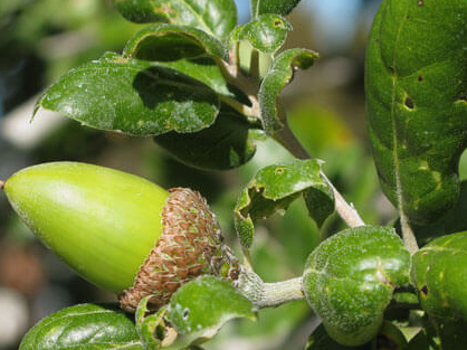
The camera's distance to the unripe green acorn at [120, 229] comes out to 4.4 inches.
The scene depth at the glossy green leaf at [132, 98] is 4.5 inches.
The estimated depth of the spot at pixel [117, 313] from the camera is 4.6 inches.
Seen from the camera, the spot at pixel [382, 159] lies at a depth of 4.5 inches.
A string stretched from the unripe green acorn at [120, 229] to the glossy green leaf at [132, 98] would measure 0.6 inches.
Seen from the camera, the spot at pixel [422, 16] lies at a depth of 4.1 inches.
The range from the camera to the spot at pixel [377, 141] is 4.5 inches.
